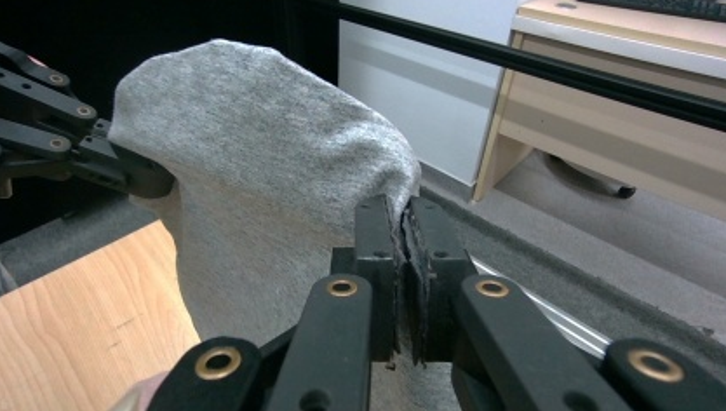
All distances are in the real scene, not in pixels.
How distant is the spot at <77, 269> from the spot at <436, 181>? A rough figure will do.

132 centimetres

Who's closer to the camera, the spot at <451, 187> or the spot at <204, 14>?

The spot at <204, 14>

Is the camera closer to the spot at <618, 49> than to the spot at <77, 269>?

No

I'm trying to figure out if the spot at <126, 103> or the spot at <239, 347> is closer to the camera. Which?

The spot at <239, 347>

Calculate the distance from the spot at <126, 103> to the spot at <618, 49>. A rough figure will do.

114 centimetres

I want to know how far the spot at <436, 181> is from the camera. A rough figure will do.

161 centimetres

